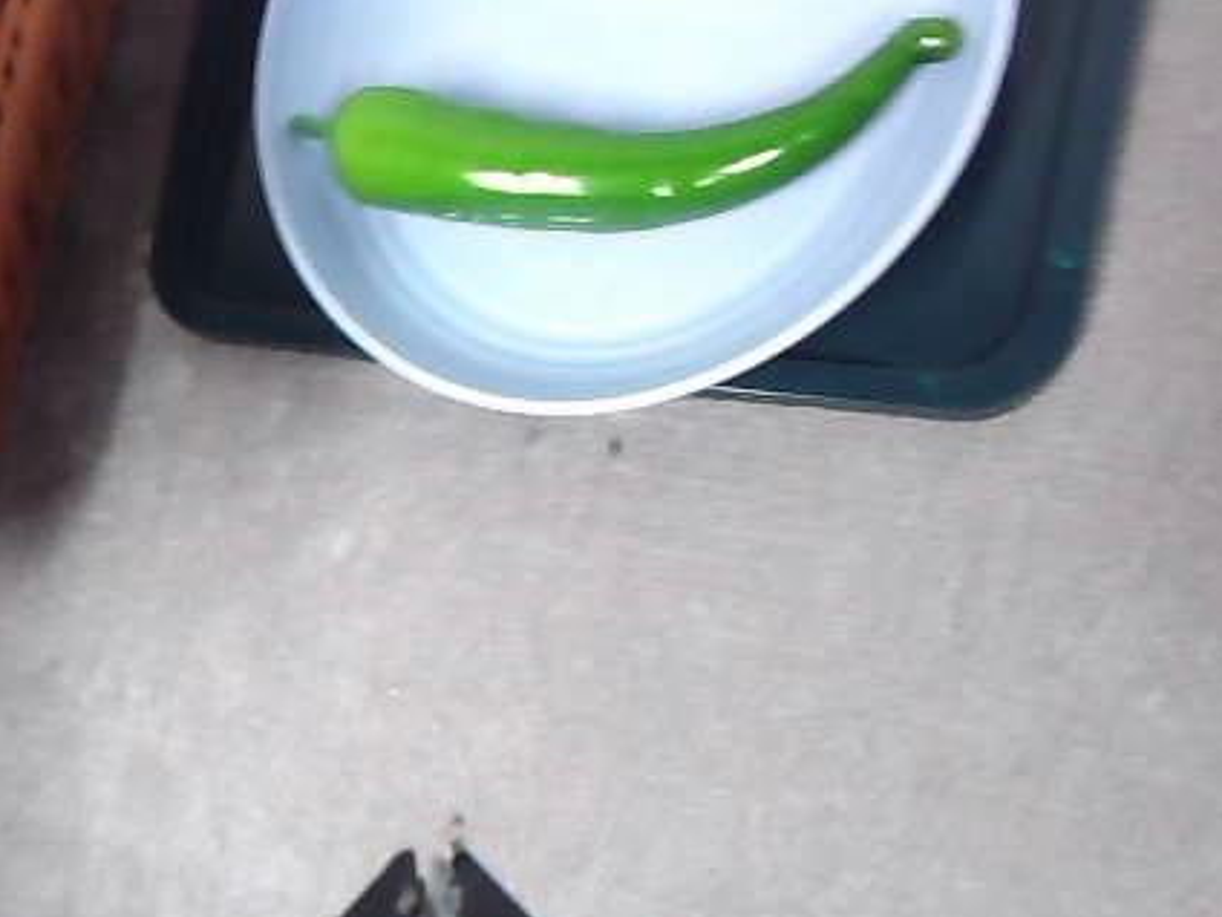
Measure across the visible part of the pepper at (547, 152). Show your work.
Actual size ≈ 13.9 cm
Opposite edges: (342, 179), (877, 111)
Apparent size = √((877 − 342)² + (179 − 111)²) = 539 px
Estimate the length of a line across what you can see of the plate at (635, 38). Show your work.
Actual size ≈ 18.1 cm
Opposite edges: (263, 180), (952, 180)
Apparent size = 952 − 263 = 689 px
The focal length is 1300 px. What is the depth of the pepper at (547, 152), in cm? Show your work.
Depth = focal length × actual size / apparent size = 1300 × 13.9 / 539 = 33.5 cm
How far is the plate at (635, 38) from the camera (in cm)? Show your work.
Depth = focal length × actual size / apparent size = 1300 × 18.1 / 689 = 34.2 cm
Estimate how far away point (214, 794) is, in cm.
39.9
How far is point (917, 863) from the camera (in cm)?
32.4
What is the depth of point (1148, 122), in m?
0.316
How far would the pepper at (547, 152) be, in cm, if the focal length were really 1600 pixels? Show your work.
Depth = focal length × actual size / apparent size = 1600 × 13.9 / 539 = 41.3 cm
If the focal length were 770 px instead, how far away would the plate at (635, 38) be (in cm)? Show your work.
Depth = focal length × actual size / apparent size = 770 × 18.1 / 689 = 20.2 cm
